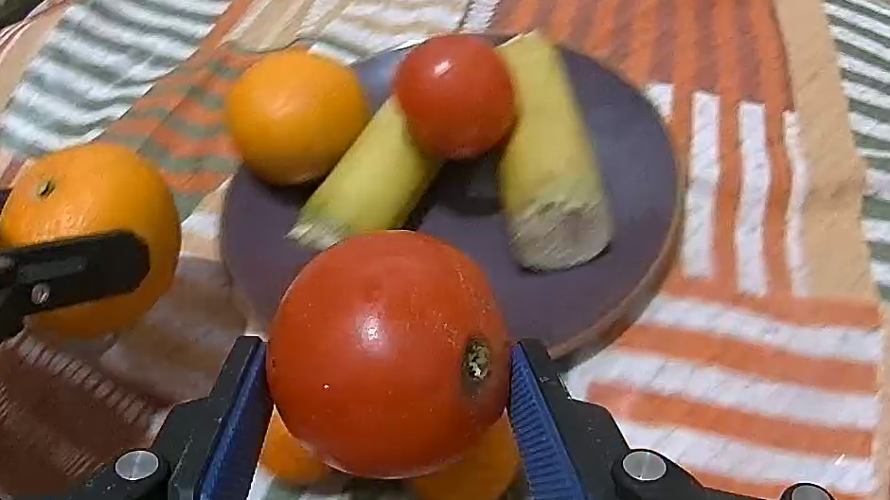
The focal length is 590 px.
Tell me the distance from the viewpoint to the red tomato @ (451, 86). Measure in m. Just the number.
0.202
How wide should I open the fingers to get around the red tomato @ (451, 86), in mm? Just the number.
40
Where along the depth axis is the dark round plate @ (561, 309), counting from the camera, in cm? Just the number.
18.9
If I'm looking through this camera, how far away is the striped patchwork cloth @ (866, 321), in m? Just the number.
0.162
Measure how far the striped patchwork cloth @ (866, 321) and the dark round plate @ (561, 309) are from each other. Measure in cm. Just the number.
12.5
